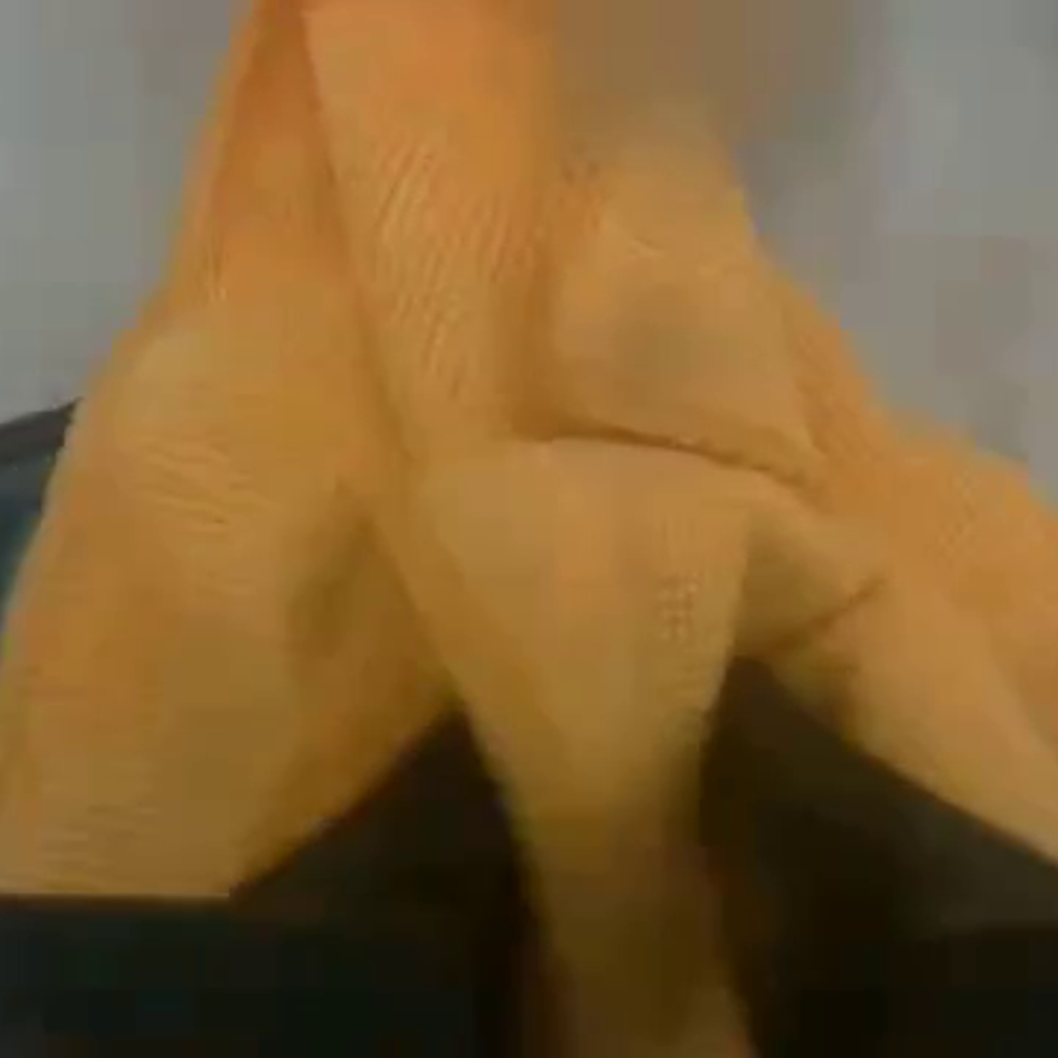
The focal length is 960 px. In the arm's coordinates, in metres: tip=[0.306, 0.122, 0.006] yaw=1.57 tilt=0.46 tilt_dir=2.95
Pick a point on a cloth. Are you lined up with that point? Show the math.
Cloth: at (495, 465)
Going straight down, the gripper lands at: (607, 696)
Offset right in the picture ≈ -0.013 m
Offset up in the picture ≈ 0.027 m
Picture right, in the arm's axes = (cos(yaw), sin(yaw)) = (cos(1.57), sin(1.57)) = (0.001, 1.000)
Picture up, in the arm's axes = (-sin(yaw), cos(yaw)) = (-1.000, 0.001)
Move = offset right × picture right + offset up × picture up = -0.013 × (0.001, 1.000) + 0.027 × (-1.000, 0.001) = (-0.027, -0.013) m
Target = tip + move = (0.306, 0.122) + (-0.027, -0.013) = (0.279, 0.109) m
Distance to move = √((-0.027)² + (-0.013)²) = 0.030 m
Lined up (within 0.02 m)? 0.030 ≥ 0.02, so no
